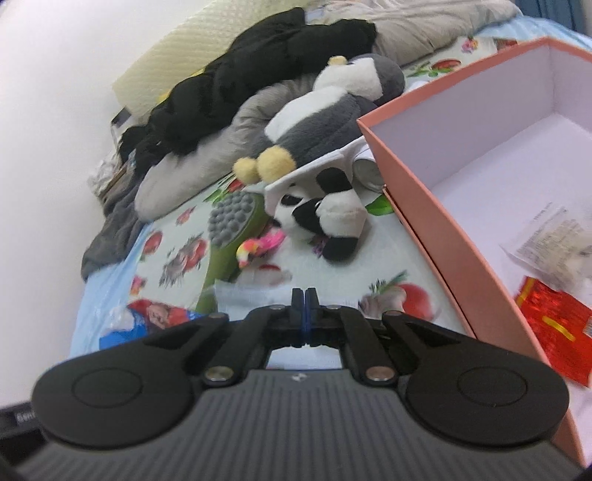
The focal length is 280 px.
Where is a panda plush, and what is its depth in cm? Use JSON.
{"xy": [336, 216], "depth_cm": 28.2}
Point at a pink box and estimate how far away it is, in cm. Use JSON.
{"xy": [473, 151], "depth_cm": 26.6}
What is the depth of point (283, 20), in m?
0.673
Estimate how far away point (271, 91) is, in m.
0.511
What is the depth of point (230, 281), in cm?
36.4
